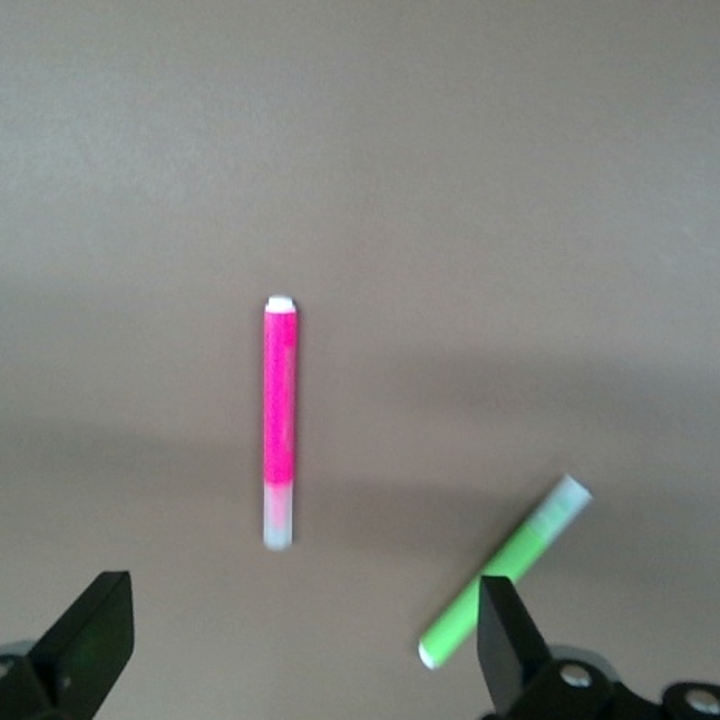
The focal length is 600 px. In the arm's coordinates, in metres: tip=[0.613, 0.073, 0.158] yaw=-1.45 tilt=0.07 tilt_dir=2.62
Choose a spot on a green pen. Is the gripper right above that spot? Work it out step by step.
Green pen: pixel (569, 498)
Spot straight below the gripper: (340, 435)
Gap right in the picture ≈ 0.122 m
Gap up in the picture ≈ -0.035 m
Picture right, in the arm's axes = (cos(yaw), sin(yaw)) = (cos(-1.45), sin(-1.45)) = (0.121, -0.993)
Picture up, in the arm's axes = (-sin(yaw), cos(yaw)) = (0.993, 0.121)
Move = gap right × picture right + gap up × picture up = 0.122 × (0.121, -0.993) + (-0.035) × (0.993, 0.121) = (-0.020, -0.125) m
Goal = tip + move = (0.613, 0.073) + (-0.020, -0.125) = (0.593, -0.052) m
Length of the move = √((-0.020)² + (-0.125)²) = 0.127 m
Lined up (within 0.02 m)? 0.127 ≥ 0.02, so no
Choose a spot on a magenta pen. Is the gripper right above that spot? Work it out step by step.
Magenta pen: pixel (280, 309)
Spot straight below the gripper: (340, 435)
Gap right in the picture ≈ -0.029 m
Gap up in the picture ≈ 0.067 m
Picture right, in the arm's axes = (cos(yaw), sin(yaw)) = (cos(-1.45), sin(-1.45)) = (0.121, -0.993)
Picture up, in the arm's axes = (-sin(yaw), cos(yaw)) = (0.993, 0.121)
Move = gap right × picture right + gap up × picture up = -0.029 × (0.121, -0.993) + 0.067 × (0.993, 0.121) = (0.063, 0.037) m
Goal = tip + move = (0.613, 0.073) + (0.063, 0.037) = (0.676, 0.110) m
Length of the move = √(0.063² + 0.037²) = 0.073 m
Lined up (within 0.02 m)? 0.073 ≥ 0.02, so no
